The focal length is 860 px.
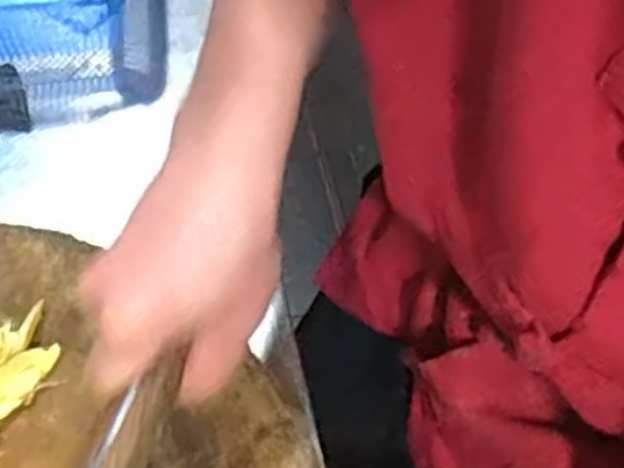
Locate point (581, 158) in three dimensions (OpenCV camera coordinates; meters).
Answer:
(0.084, -0.024, 0.275)

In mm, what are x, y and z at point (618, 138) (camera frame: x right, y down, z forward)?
(93, -30, 268)

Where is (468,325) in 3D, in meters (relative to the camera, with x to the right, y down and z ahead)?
(0.073, 0.042, 0.413)

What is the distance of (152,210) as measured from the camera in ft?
1.149

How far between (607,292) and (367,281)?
217 millimetres

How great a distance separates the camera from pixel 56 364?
449 mm

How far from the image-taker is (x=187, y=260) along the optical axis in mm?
338

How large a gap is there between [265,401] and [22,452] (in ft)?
0.410

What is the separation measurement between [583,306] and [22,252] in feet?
1.019

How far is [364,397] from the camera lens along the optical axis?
0.588 meters

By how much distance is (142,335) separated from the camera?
1.116 feet

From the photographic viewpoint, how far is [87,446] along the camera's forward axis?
43.7 centimetres

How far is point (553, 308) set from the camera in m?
0.297

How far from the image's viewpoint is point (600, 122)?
0.267 m

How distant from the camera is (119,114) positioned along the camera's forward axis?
0.610m
